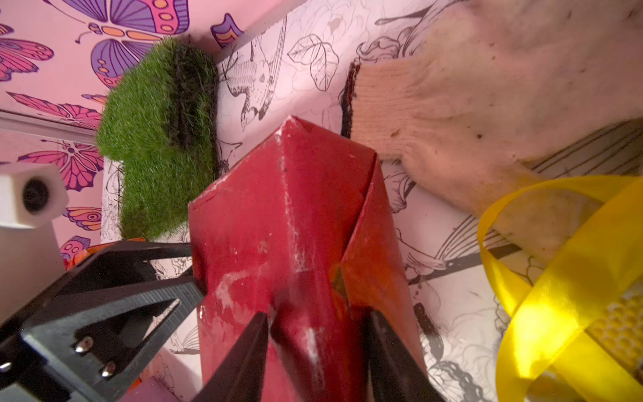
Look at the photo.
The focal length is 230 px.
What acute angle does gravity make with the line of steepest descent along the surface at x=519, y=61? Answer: 62 degrees
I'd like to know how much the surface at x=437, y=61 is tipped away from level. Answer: 24 degrees
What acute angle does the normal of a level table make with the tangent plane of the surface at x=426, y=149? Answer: 85 degrees
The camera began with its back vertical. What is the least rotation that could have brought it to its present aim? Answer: 57 degrees
